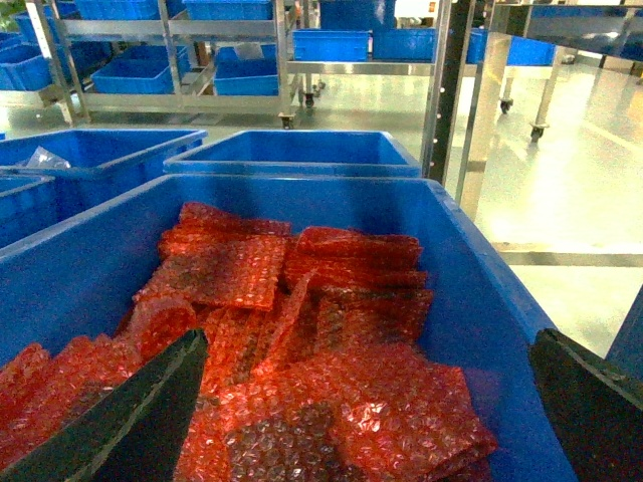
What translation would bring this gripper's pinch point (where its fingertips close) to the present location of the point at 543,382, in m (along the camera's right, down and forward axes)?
(0.042, 0.008, -0.006)

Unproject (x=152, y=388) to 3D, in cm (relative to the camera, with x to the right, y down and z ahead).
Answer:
(-3.2, 2.6, 7.4)

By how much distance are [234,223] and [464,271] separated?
282 mm

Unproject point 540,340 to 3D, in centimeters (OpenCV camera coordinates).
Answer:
(5.2, 2.2, 9.7)

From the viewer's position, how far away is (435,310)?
37.4 cm

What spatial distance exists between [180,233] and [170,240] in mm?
14

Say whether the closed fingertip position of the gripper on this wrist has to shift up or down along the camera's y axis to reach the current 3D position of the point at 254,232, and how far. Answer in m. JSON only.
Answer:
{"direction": "up", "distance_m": 0.044}

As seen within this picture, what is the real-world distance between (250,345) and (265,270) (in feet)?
0.299

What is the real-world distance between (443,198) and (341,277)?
5.48 inches

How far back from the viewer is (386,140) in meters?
0.832

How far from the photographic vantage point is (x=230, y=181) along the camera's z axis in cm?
51.4

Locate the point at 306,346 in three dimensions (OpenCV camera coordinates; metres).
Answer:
(-0.017, 0.078, 0.325)

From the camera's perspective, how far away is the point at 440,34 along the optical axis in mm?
688

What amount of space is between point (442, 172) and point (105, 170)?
22.96 inches

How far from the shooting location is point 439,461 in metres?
0.209

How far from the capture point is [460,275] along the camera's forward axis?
314 mm

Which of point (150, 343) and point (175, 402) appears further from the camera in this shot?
point (150, 343)

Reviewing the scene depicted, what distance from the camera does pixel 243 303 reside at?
1.179 ft

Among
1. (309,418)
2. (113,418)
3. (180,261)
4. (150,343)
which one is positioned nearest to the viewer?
(113,418)

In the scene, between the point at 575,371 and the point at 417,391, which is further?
the point at 417,391

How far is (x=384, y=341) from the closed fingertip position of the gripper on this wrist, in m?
0.284

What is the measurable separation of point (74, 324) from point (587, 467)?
0.361m

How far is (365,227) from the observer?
52.5 cm

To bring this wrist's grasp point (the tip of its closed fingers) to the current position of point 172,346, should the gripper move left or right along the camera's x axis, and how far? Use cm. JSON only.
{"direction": "left", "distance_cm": 4.3}

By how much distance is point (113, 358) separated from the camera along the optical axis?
27.4 cm

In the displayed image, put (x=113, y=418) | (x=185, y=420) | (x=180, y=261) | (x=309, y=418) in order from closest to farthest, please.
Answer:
(x=113, y=418) → (x=185, y=420) → (x=309, y=418) → (x=180, y=261)
